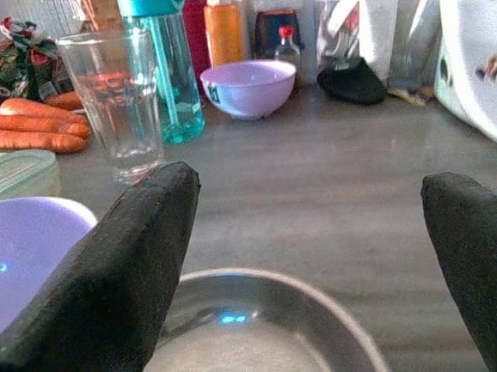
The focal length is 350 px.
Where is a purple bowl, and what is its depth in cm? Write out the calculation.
Pixel: (249, 88)
Edge pixels: (205, 89), (291, 89)
Span in the image = 291 − 205 = 86 px
Actual span ≈ 12.1 cm
Depth = focal length × actual span ÷ span in the image = 350 × 12.1 ÷ 86 = 49.2 cm
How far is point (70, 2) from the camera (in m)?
0.580
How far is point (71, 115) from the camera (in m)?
0.483
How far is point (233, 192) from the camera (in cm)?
33.7
